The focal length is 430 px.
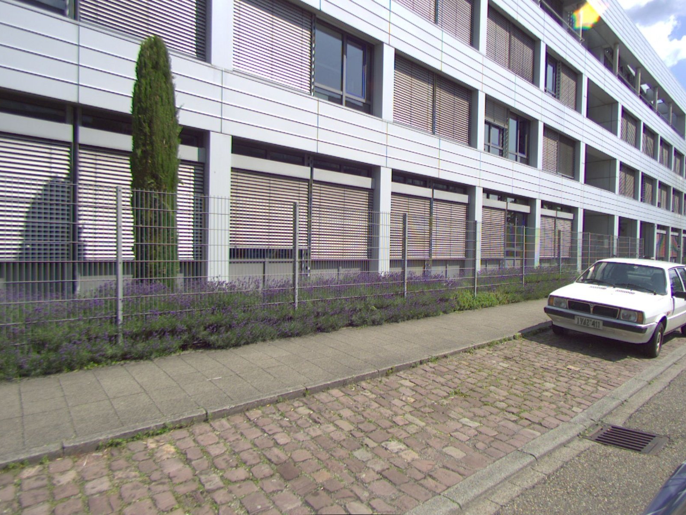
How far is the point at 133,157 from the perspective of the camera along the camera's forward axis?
6397mm

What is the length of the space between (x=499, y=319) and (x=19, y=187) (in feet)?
27.4

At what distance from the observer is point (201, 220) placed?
8485 mm

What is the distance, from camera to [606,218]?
2519cm

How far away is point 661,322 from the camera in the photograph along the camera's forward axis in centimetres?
646

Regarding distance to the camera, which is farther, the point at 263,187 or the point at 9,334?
the point at 263,187

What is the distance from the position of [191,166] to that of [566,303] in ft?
23.8

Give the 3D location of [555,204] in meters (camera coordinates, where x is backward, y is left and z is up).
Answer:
(-19.74, -9.98, 2.42)

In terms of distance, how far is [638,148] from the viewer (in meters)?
27.2

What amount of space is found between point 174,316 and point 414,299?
4251 millimetres

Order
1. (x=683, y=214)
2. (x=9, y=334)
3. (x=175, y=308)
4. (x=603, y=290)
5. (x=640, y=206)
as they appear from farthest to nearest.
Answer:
(x=683, y=214), (x=640, y=206), (x=603, y=290), (x=175, y=308), (x=9, y=334)

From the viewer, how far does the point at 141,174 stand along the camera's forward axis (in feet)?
20.8

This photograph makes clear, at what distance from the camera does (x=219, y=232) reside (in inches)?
334

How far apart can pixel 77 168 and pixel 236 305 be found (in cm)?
385

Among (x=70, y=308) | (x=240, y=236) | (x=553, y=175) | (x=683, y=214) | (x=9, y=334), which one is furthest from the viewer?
(x=683, y=214)

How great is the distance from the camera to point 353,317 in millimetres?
7155

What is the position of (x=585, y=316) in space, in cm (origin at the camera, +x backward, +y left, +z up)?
(-661, -383, -88)

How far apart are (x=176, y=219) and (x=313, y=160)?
570cm

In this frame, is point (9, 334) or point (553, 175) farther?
point (553, 175)

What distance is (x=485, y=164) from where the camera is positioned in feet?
49.0

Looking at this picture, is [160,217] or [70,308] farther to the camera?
[160,217]

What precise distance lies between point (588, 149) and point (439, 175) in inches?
705

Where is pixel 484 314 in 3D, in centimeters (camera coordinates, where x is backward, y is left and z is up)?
(-854, -287, -110)
